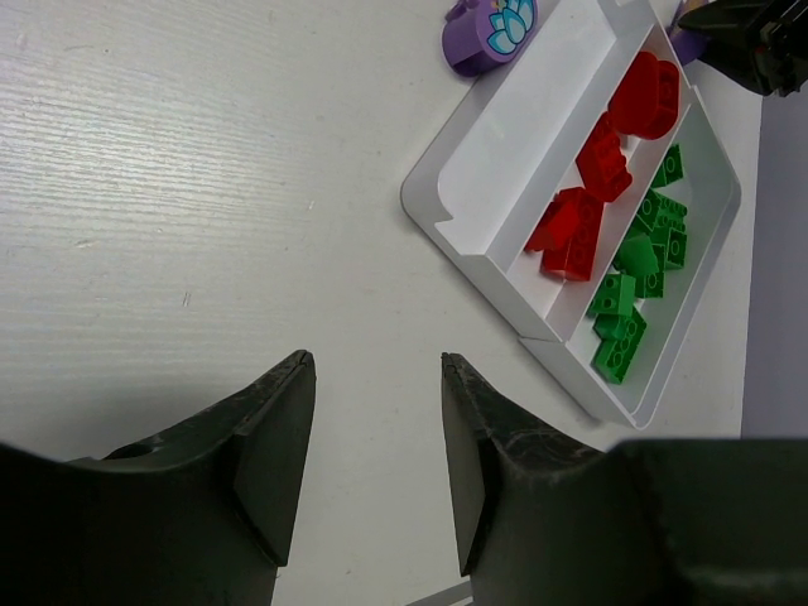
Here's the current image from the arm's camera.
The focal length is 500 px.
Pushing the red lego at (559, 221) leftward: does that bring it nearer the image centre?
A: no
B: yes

B

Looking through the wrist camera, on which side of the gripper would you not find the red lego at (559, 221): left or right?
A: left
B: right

A

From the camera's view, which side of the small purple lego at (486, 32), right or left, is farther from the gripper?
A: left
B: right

B

